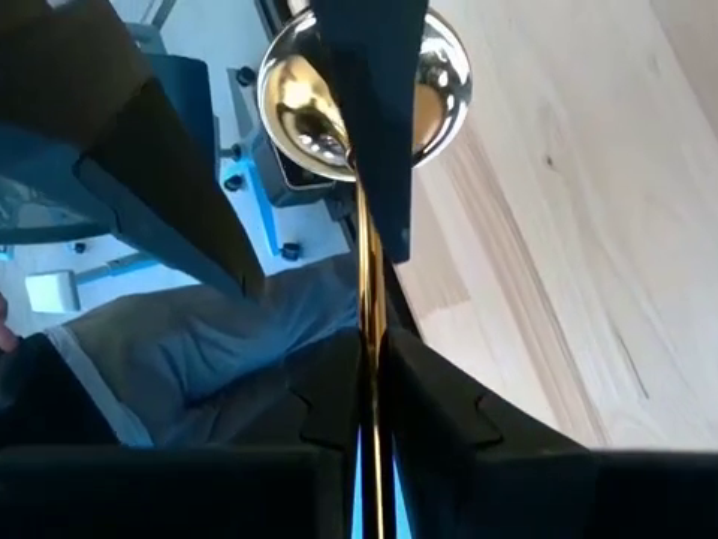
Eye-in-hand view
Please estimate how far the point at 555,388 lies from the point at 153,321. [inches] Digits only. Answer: 26.0
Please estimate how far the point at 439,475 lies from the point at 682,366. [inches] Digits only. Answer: 8.5
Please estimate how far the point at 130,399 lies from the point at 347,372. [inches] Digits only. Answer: 27.9
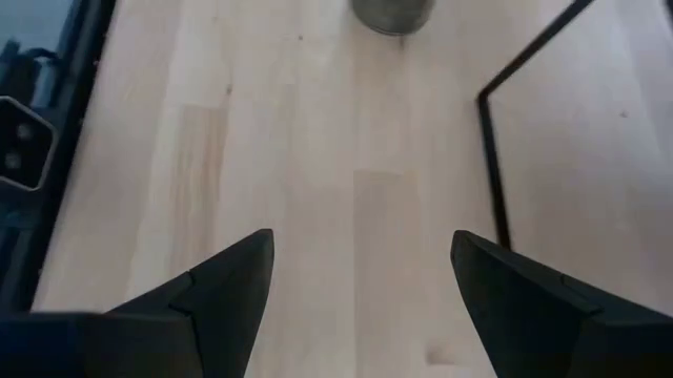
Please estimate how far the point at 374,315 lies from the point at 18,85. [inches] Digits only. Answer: 10.0
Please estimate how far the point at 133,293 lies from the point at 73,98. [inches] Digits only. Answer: 5.6
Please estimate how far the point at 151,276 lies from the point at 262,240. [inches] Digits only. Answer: 6.0
